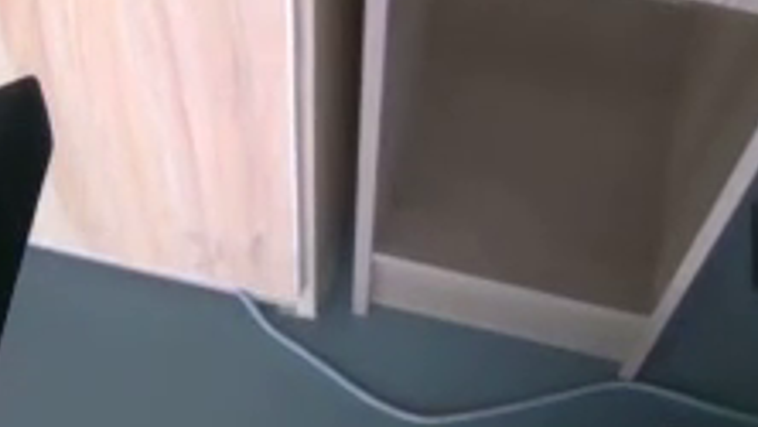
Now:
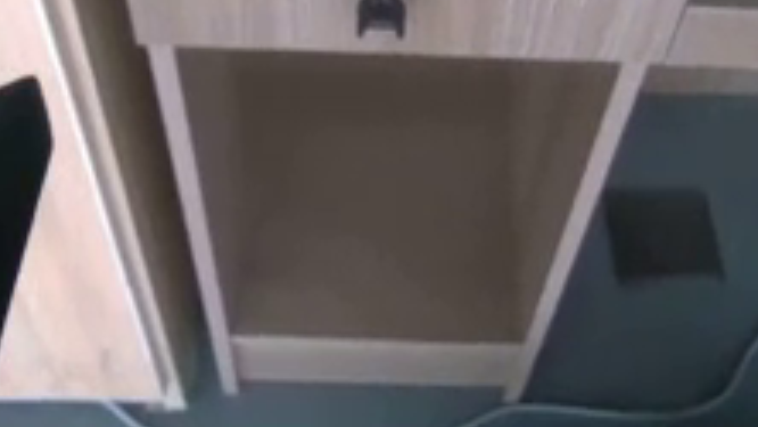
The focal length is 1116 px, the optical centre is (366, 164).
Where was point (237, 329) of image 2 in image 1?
[380, 247]
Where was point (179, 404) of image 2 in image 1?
[310, 312]
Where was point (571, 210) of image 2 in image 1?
[730, 178]
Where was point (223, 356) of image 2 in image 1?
[361, 273]
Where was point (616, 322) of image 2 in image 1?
[745, 325]
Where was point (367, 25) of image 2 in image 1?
out of view
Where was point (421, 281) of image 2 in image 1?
[563, 240]
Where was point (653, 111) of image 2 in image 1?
out of view
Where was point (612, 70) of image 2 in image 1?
out of view
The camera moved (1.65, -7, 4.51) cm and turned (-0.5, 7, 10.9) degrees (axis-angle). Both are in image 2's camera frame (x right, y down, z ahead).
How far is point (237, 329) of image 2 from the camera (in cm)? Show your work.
Match in image 1: (380, 247)
Lens distortion: small
With the camera's turn undone = (380, 247) rotated by (0.5, -7, -10.9) degrees = (259, 246)
Parallax in y = 246 - 329 = -83 px
Pixels from centre = 246 - 164 = 82 px
Depth = (focal length * move down - pixels from centre * move ahead) / parallax = (1116 * (-7) - 82 * 4.51) / (-83) = (-7812 - 369.82) / (-83) = -8181.82 / (-83) = 98.6 cm
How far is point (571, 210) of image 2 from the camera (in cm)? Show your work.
Match in image 1: (730, 178)
Lens distortion: small
With the camera's turn undone = (730, 178) rotated by (0.5, -7, -10.9) degrees = (580, 114)
Parallax in y = 114 - 210 = -96 px
Pixels from centre = 114 - 164 = -50 px
Depth = (focal length * move down - pixels from centre * move ahead) / parallax = (1116 * (-7) - (-50) * 4.51) / (-96) = (-7812 - (-225.5)) / (-96) = -7586.5 / (-96) = 79.0 cm
